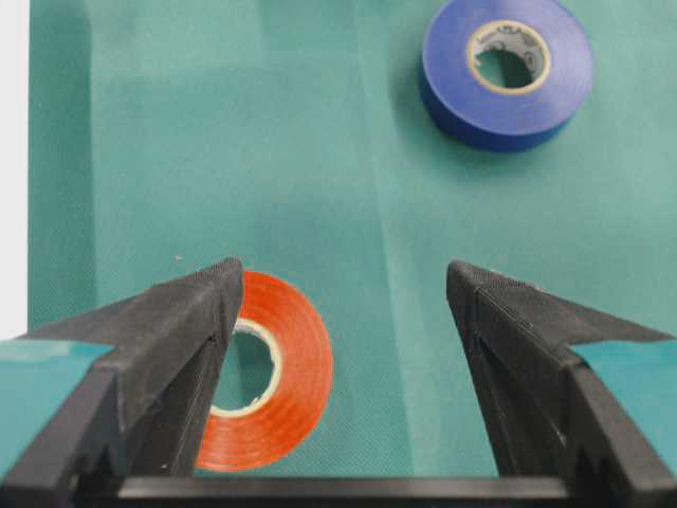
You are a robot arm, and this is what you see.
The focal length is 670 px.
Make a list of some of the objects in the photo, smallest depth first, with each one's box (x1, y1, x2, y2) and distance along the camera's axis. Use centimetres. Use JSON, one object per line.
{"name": "orange tape roll", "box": [197, 271, 333, 472], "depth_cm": 24.8}
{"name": "blue tape roll", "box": [421, 0, 594, 152], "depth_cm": 30.0}

